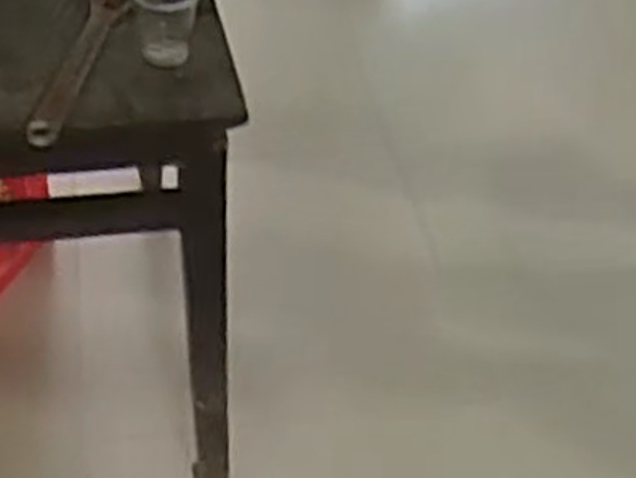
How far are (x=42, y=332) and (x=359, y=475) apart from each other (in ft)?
1.693

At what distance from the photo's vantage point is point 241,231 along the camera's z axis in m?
1.656

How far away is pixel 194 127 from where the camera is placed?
102.5 centimetres

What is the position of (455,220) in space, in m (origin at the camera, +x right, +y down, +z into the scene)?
(0.243, -0.033, 1.950)

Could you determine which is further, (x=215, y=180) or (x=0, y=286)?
(x=0, y=286)

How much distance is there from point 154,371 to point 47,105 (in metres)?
0.643

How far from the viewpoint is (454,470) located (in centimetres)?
153.1

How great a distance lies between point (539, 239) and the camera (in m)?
1.943

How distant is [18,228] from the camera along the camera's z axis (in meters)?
1.575

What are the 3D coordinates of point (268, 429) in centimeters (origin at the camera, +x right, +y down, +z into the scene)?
(-6.7, 25.5, 148.8)

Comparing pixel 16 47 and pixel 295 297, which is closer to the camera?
pixel 16 47

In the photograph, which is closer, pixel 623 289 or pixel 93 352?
pixel 93 352

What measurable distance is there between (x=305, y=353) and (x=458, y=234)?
0.440 metres

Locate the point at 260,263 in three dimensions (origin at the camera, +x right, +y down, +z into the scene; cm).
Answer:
(-8.7, 3.7, 165.8)

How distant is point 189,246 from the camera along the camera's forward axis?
116.4 cm

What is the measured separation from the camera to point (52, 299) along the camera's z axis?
166.7 cm

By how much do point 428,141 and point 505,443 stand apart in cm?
55.6

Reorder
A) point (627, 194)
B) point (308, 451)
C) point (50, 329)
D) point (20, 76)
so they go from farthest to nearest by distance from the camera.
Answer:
point (627, 194), point (50, 329), point (308, 451), point (20, 76)

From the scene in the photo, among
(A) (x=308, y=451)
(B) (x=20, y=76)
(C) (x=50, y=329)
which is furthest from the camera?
(C) (x=50, y=329)

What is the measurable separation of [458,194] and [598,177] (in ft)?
0.782

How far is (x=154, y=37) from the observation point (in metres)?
1.087

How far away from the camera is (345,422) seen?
5.076ft

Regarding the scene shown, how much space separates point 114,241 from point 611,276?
2.829 feet
